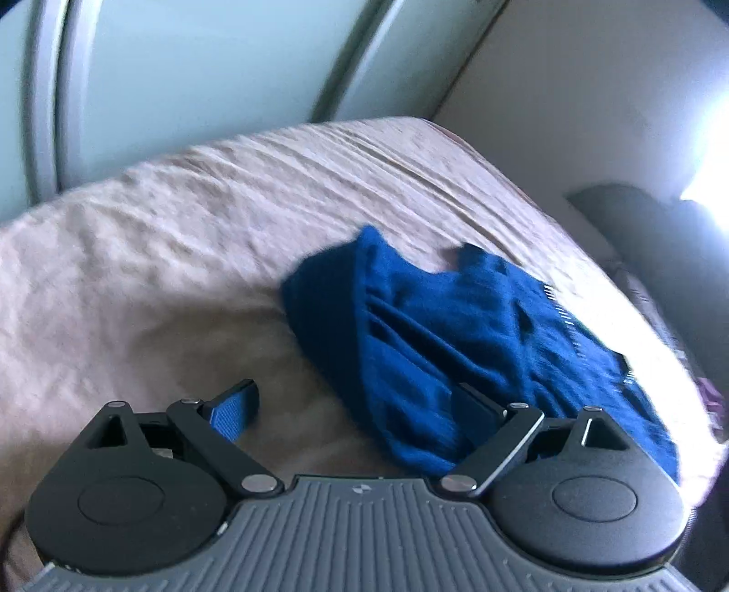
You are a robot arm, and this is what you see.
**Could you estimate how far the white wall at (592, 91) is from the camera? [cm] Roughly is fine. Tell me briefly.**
Somewhere near 96 cm.

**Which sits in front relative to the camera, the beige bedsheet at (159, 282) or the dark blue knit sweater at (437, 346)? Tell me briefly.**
The nearer one is the beige bedsheet.

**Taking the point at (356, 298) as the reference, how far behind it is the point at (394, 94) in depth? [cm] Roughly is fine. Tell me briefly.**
Approximately 86 cm.

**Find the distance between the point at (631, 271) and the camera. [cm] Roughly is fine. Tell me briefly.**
115 cm.

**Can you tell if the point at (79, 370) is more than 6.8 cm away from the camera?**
yes

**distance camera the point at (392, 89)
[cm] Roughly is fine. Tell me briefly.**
Maybe 97 cm.

